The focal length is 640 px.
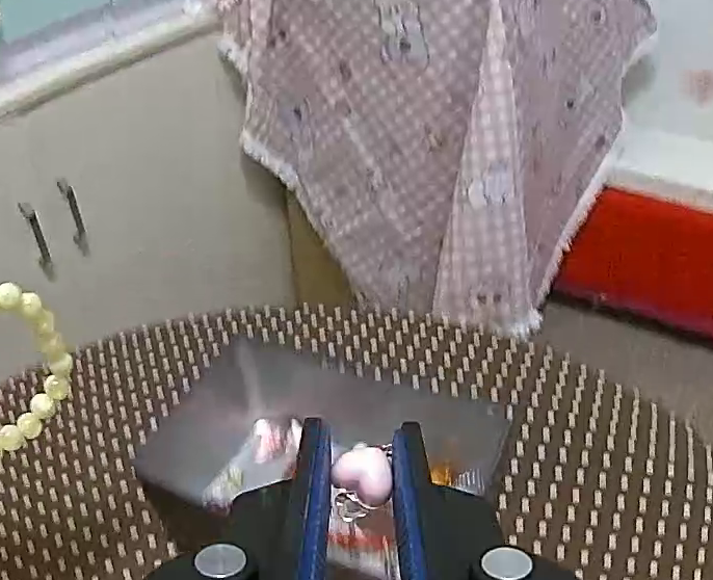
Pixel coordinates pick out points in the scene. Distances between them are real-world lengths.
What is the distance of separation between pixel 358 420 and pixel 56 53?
83.5 centimetres

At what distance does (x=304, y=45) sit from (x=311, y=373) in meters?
0.844

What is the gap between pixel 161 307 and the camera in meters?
1.089

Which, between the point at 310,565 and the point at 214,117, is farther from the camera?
the point at 214,117

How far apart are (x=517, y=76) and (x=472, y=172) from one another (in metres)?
0.159

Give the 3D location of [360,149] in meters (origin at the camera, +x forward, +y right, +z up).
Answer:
(1.064, 0.006, 0.237)

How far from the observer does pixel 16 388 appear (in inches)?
15.43

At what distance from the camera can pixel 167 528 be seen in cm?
28.3

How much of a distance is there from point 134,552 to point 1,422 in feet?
0.487

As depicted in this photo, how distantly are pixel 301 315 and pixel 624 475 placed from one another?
0.778ft

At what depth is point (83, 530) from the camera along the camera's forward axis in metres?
0.305

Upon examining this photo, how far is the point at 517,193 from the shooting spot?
91.4cm

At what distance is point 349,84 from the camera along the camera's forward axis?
1015mm

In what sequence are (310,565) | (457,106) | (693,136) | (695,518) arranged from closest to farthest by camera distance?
(310,565), (695,518), (457,106), (693,136)

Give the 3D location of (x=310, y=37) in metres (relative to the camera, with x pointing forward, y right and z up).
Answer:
(1.010, -0.077, 0.419)

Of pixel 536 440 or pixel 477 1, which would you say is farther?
pixel 477 1

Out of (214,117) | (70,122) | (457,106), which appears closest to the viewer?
(70,122)

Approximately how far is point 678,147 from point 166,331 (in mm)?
1332

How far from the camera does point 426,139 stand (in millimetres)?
975

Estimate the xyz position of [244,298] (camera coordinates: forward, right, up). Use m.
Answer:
(1.293, -0.227, -0.018)

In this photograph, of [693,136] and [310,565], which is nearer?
[310,565]

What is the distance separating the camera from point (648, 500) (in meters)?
0.296

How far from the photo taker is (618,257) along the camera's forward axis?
4.368 ft
